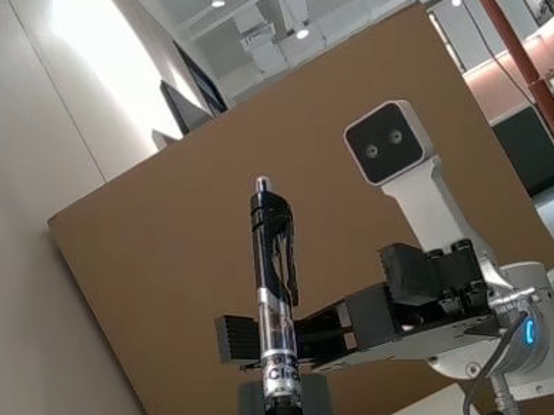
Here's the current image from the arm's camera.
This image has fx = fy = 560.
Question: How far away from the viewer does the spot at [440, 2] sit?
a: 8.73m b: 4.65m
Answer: b: 4.65m

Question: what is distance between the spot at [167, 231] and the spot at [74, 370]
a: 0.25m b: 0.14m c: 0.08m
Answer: a: 0.25m

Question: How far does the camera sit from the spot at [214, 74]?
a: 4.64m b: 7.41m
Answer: a: 4.64m

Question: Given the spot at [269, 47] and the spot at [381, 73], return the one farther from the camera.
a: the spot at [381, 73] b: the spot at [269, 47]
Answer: b: the spot at [269, 47]

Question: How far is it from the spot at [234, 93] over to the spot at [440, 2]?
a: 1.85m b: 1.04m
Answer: a: 1.85m

